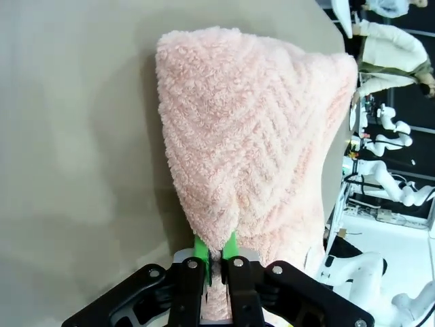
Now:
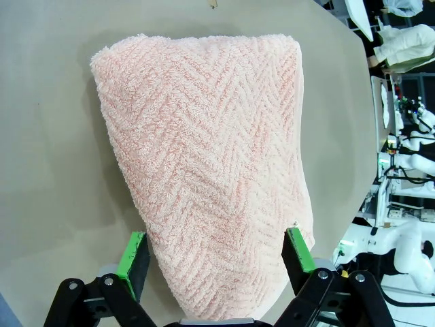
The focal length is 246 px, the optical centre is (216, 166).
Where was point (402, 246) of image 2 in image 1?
[361, 282]
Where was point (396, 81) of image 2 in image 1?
[365, 79]
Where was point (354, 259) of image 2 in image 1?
hidden
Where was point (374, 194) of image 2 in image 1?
hidden
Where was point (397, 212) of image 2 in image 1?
[352, 209]
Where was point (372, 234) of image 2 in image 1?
[326, 265]
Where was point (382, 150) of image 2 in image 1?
[345, 153]
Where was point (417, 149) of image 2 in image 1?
[381, 154]
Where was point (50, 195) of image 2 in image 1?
out of view
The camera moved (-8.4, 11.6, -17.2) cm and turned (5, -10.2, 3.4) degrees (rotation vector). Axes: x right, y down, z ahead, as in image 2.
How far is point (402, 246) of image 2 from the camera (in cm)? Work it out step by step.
Match in image 1: (361, 282)
Lens distortion: too large to triangulate
Depth ≈ 73.5 cm
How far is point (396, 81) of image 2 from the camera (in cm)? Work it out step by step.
Match in image 1: (365, 79)
Lens distortion: too large to triangulate
Depth ≈ 351.0 cm
